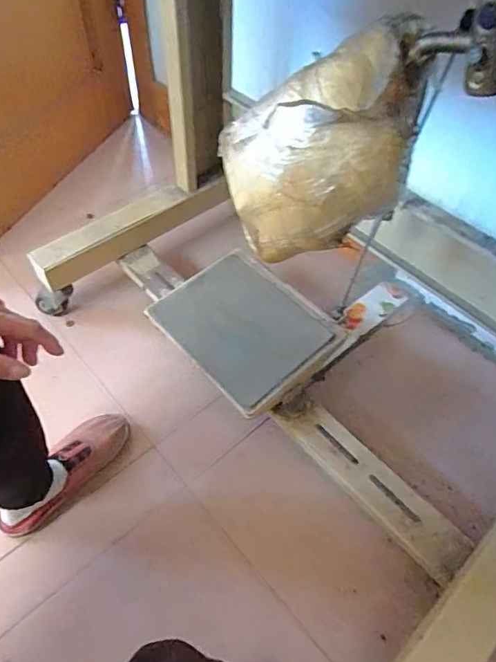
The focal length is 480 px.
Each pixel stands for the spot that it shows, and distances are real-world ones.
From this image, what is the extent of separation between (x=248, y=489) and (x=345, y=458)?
157 millimetres

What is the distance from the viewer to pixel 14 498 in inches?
24.56

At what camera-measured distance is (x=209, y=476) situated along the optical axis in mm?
760

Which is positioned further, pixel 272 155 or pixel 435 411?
pixel 435 411

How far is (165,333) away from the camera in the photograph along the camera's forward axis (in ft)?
2.585

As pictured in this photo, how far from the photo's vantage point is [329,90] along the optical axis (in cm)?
29.8

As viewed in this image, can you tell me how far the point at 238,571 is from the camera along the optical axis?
2.199ft

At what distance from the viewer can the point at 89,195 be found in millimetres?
1217

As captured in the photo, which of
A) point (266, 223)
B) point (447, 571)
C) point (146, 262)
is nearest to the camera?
point (266, 223)

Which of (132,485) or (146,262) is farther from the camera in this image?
(146,262)

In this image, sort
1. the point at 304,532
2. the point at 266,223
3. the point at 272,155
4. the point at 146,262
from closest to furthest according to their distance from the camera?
1. the point at 272,155
2. the point at 266,223
3. the point at 304,532
4. the point at 146,262

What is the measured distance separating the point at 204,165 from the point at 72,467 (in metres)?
0.663

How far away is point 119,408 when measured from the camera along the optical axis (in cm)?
85.1

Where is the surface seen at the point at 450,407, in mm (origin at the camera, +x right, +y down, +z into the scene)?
(374, 140, 879)

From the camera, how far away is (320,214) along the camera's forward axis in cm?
33.8

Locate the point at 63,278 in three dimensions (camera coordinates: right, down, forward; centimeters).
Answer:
(-33.1, -9.4, 85.8)

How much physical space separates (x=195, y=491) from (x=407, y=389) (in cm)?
43.9

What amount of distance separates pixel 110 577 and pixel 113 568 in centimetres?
1.2

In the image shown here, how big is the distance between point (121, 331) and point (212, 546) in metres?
0.432

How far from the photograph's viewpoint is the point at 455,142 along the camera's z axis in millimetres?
823

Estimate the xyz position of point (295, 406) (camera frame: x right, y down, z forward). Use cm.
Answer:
(7.5, 11.9, 75.0)

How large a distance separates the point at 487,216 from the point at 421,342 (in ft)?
0.865

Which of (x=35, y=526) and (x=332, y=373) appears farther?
(x=332, y=373)
